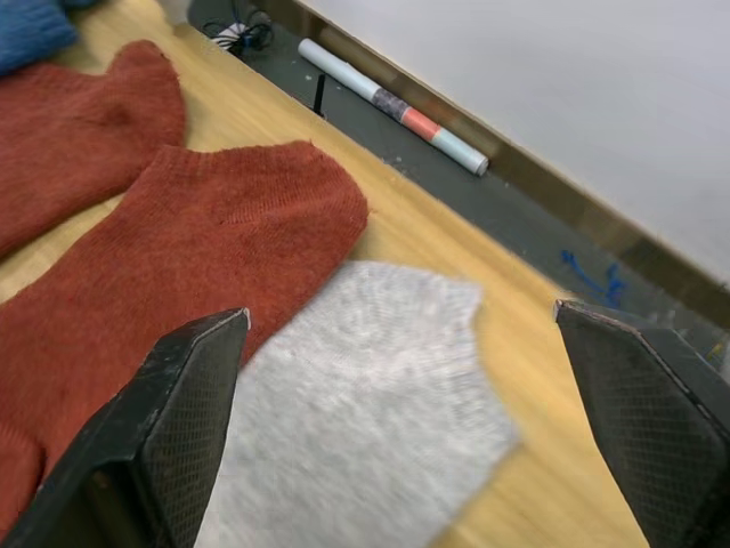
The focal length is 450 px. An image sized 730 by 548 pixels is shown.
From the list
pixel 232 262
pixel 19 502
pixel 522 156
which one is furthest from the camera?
pixel 522 156

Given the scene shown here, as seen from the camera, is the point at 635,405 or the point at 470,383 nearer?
the point at 635,405

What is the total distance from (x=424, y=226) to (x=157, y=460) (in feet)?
0.53

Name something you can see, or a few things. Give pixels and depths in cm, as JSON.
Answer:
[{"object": "grey sock", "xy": [366, 400], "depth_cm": 15.8}, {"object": "tube", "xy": [388, 102], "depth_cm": 110.4}]

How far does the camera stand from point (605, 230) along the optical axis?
1.03 m

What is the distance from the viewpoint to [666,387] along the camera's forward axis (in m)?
0.07

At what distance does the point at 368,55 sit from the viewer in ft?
3.60

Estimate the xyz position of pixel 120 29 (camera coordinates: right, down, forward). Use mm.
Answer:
(-134, -131, 240)

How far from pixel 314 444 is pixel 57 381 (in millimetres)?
86

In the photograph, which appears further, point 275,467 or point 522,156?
point 522,156

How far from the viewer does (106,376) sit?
14.7cm

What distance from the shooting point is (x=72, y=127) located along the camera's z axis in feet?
0.65

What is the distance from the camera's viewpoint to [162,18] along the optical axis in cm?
25.0

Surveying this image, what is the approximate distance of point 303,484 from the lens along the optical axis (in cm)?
14.2

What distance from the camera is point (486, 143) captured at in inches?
41.43

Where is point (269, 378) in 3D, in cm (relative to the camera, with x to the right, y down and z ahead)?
(-3.4, 3.8, 15.7)

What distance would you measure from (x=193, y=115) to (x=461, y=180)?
3.083 ft

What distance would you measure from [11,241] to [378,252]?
0.14 metres
